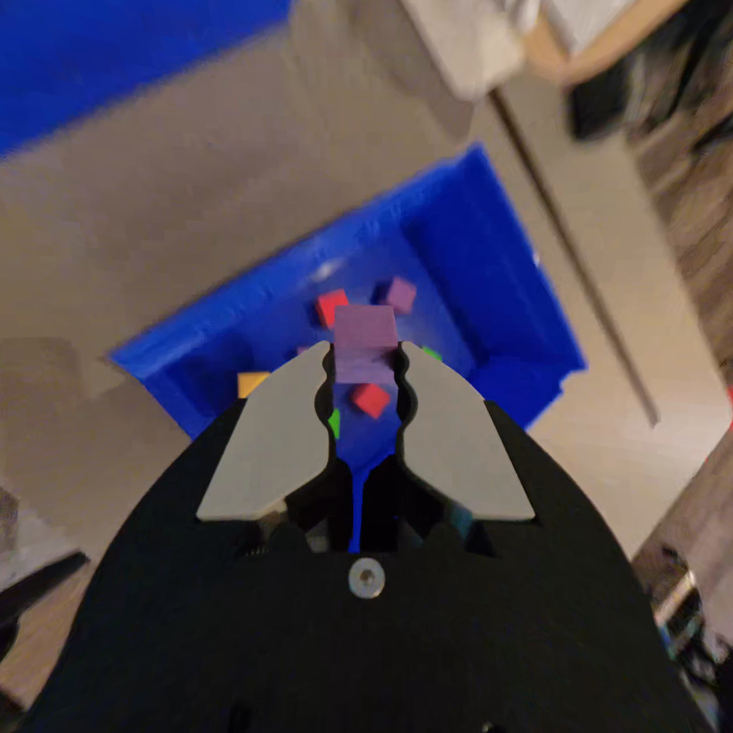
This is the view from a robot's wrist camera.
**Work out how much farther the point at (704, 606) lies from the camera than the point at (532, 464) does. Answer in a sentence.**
The point at (704, 606) is 171.7 centimetres farther back.

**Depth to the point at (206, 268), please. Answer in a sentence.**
I'd say 26.3 centimetres.

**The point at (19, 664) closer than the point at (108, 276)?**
Nope

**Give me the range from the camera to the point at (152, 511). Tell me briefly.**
6.3 centimetres from the camera.

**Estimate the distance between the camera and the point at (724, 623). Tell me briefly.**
Maybe 186.4 centimetres.

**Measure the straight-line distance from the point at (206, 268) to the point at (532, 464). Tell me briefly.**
~28.0 centimetres

